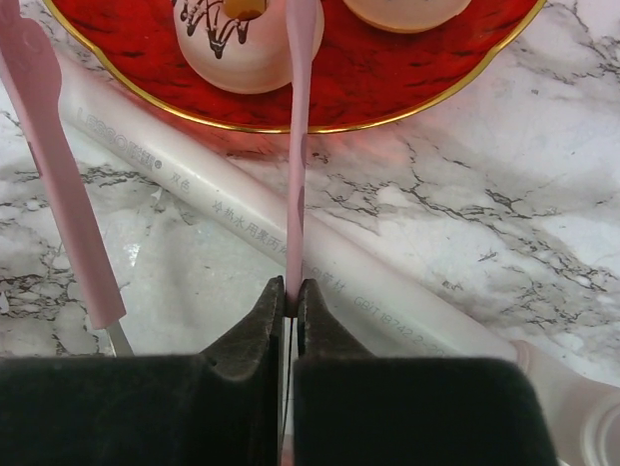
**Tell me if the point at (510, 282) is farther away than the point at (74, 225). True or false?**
True

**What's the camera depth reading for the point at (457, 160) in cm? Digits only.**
19.0

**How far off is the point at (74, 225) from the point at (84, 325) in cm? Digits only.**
6.7

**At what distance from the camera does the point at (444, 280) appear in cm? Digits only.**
18.1

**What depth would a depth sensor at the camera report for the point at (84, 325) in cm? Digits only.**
17.8

